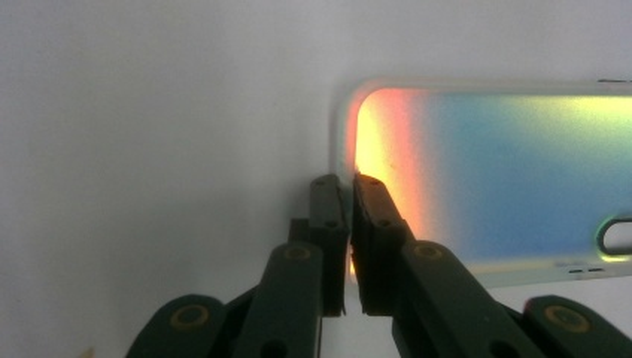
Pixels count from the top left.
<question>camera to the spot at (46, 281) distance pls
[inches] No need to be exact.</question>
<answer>4 inches</answer>
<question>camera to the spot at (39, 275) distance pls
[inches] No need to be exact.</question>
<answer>4 inches</answer>
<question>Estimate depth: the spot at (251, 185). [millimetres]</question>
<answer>105 millimetres</answer>
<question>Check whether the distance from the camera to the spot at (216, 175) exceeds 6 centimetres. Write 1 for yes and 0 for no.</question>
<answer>1</answer>
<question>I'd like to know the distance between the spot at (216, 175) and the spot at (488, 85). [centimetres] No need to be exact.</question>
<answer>9 centimetres</answer>
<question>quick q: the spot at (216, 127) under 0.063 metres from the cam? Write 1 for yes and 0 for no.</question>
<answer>0</answer>
